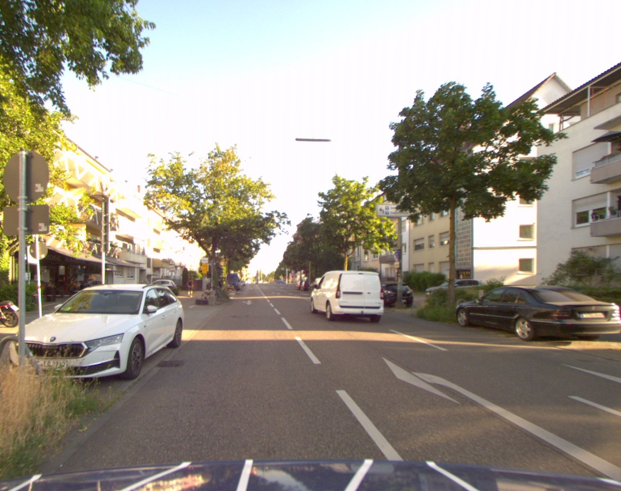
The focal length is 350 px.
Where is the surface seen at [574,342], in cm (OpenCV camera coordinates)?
(666, 258, 1031)

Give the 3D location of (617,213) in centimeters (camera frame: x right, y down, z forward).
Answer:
(1562, -145, 2196)

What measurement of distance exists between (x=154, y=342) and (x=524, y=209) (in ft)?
109

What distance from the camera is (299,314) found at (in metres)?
15.5

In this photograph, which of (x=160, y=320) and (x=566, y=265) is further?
(x=566, y=265)

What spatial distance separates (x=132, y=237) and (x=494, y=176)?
34.3 metres

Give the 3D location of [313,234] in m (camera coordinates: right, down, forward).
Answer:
(-0.13, -1.15, 42.93)

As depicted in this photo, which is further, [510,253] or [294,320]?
[510,253]

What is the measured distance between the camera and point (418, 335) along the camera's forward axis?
35.3 ft

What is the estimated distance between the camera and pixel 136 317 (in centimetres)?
550

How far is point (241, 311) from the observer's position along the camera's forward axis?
1733cm

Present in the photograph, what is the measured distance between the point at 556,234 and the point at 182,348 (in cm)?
2470

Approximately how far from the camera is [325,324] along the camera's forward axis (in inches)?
481

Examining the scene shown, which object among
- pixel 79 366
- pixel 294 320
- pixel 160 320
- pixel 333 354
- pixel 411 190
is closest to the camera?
pixel 79 366

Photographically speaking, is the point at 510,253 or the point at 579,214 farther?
the point at 510,253

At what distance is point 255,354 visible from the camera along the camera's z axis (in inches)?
293

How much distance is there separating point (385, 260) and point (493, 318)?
36361mm

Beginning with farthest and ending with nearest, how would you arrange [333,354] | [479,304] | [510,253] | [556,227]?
[510,253] → [556,227] → [479,304] → [333,354]

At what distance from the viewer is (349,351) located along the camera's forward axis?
7831 mm

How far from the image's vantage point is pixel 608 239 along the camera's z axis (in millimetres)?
21786

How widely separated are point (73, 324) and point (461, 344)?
28.9ft

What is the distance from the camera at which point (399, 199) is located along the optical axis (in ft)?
49.7

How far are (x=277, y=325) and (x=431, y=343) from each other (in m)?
4.96
